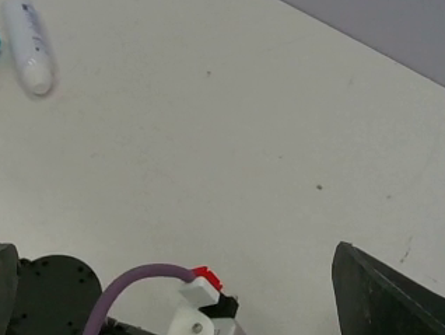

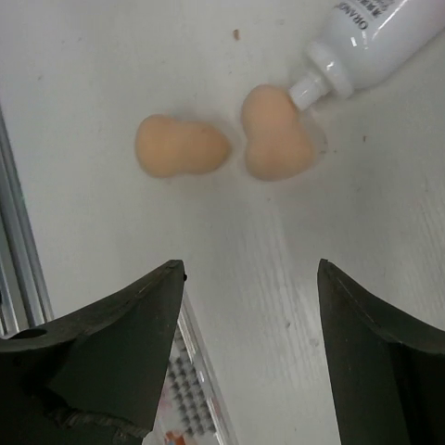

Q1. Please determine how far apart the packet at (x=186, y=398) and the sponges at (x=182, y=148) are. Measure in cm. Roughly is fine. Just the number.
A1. 17

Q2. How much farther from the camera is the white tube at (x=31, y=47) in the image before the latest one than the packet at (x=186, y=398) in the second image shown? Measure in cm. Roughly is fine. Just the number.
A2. 41

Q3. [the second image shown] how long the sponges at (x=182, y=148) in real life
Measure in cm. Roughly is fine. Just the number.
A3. 6

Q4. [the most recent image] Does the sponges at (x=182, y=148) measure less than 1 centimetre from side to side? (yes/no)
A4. no

